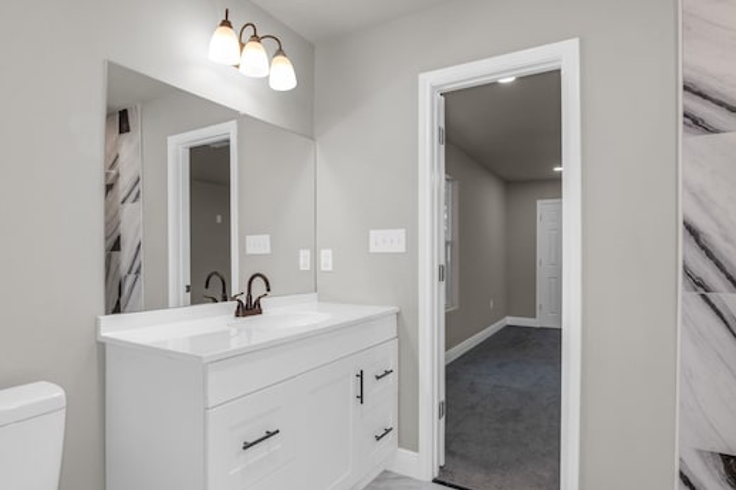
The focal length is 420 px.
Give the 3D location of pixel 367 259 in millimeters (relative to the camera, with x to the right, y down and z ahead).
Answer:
(-6, 83, 2372)

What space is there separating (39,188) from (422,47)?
1822mm

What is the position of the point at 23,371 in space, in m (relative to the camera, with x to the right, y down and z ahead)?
(-1.06, 0.39, 1.28)

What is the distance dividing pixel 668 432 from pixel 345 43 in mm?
2457

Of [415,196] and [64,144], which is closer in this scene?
[64,144]

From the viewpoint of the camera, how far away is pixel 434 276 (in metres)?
2.20

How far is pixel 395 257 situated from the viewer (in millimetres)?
2282

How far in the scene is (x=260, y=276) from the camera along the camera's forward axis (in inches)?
85.9

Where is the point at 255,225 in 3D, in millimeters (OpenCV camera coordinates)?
(-589, -101, 2198)

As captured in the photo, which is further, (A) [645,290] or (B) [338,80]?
(B) [338,80]

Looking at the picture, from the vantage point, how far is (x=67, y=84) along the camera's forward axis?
1.42 metres

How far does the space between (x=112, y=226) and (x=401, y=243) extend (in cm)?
132

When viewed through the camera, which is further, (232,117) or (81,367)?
(232,117)

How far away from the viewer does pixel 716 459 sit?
59.2 inches

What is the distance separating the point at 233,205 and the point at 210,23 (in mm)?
823

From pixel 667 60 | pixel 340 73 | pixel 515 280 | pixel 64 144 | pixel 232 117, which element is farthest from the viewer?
pixel 515 280

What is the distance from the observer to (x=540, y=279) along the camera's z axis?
6866mm

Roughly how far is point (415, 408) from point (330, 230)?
1.09m

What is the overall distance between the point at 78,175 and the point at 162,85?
1.69 feet

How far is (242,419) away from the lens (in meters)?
1.34

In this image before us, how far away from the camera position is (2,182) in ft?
4.14

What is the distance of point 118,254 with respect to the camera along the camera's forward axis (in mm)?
1562

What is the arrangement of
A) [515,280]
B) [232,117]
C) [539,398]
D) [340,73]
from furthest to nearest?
[515,280] → [539,398] → [340,73] → [232,117]
